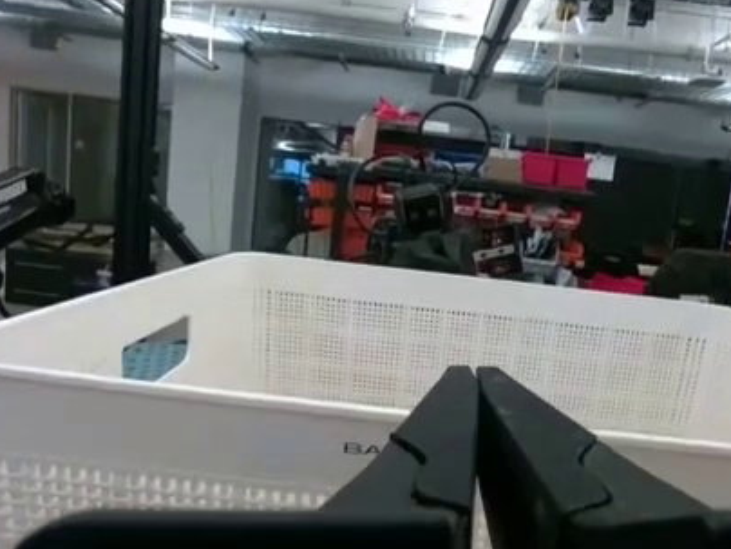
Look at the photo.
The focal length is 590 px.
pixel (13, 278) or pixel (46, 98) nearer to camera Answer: Pixel (13, 278).
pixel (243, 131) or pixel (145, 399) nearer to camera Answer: Pixel (145, 399).
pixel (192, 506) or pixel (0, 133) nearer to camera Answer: Pixel (192, 506).
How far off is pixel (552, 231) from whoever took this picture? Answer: 2.15 meters.
